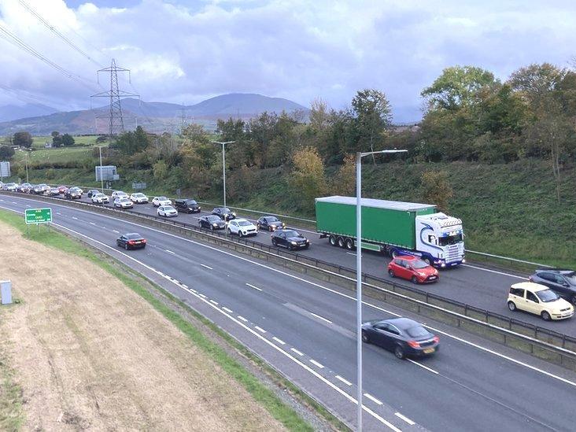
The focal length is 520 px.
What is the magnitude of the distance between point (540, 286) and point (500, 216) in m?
20.2

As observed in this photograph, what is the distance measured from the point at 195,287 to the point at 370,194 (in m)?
32.1

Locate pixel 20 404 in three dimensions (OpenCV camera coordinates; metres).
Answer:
(-8.97, 6.30, 17.03)

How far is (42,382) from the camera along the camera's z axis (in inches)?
733

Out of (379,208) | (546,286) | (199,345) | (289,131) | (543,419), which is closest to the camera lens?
(543,419)

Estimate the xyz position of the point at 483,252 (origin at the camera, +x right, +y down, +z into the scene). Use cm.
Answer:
(1434, 266, 3942)

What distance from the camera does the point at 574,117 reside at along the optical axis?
4437 cm

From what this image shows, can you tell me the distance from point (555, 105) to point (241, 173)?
41.0 meters

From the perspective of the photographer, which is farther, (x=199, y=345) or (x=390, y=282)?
(x=390, y=282)

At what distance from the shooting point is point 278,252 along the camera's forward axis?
38899 millimetres

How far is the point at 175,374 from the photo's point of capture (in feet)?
63.5

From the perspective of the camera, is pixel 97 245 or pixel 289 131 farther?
pixel 289 131

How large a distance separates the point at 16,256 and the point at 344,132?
134ft

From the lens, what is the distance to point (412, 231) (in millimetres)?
36189

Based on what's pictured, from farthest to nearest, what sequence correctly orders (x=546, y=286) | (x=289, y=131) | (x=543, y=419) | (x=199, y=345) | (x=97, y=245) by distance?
(x=289, y=131) > (x=97, y=245) > (x=546, y=286) > (x=199, y=345) > (x=543, y=419)

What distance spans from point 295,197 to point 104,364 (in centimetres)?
4625

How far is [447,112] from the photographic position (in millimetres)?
64912

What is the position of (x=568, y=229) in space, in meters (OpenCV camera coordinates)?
(20.58, 0.98, 39.79)

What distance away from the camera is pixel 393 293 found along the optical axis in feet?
91.0

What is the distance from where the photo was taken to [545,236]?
131 ft

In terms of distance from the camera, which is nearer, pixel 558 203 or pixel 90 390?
pixel 90 390

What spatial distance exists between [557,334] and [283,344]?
35.4 ft

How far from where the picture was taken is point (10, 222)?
57888 mm
